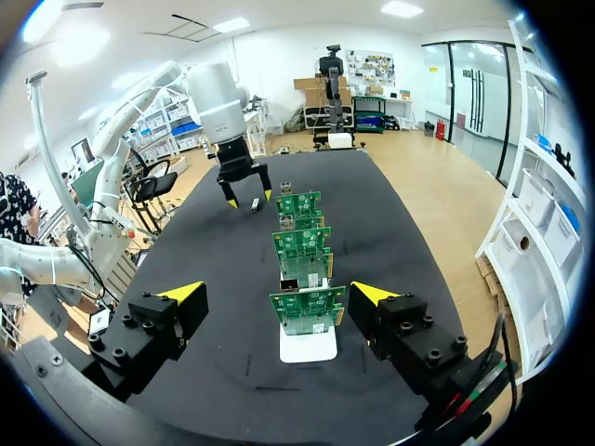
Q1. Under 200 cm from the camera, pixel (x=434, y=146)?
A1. No

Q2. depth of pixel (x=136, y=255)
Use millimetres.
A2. About 1063 mm

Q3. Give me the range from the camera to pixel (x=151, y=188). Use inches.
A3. About 59.2 in

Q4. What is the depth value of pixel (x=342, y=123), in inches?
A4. About 87.7 in

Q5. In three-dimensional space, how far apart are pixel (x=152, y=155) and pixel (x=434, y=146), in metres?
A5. About 6.205 m

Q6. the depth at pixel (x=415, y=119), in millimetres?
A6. About 3371 mm

